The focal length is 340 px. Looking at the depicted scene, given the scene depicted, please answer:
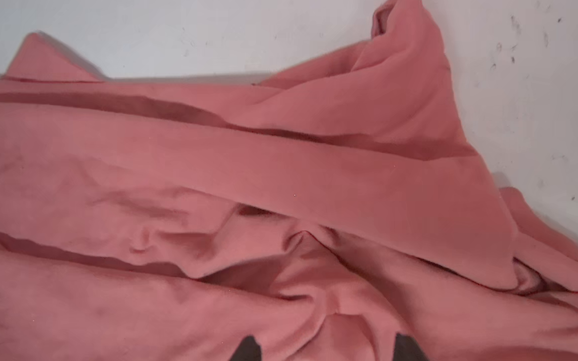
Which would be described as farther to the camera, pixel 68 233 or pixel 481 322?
pixel 68 233

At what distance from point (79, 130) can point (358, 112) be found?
0.208m

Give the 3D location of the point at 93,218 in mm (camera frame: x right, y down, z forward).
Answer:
(-147, 26, 278)

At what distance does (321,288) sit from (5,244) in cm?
24.5

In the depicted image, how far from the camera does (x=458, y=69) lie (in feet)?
0.857

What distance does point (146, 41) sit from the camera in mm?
294

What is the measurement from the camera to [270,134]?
9.34 inches

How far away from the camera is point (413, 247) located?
0.206 m

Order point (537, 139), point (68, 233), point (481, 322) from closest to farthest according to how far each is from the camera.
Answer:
point (481, 322), point (537, 139), point (68, 233)

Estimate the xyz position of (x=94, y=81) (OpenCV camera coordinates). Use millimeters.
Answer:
(-157, -77, 292)

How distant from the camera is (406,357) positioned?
0.270ft

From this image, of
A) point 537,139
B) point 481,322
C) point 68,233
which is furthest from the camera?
point 68,233

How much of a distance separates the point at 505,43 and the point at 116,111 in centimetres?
32.1

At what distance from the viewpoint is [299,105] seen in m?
0.225

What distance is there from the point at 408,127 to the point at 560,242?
0.129m

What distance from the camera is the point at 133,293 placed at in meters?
0.262

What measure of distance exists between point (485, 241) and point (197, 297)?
0.199 metres

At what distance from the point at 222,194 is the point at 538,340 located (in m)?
0.225

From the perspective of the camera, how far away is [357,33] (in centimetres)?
27.5

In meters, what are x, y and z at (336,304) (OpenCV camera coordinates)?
(0.032, 0.076, 0.225)

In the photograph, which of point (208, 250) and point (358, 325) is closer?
point (358, 325)

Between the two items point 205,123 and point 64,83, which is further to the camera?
point 64,83

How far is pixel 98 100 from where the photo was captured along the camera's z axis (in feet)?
0.925
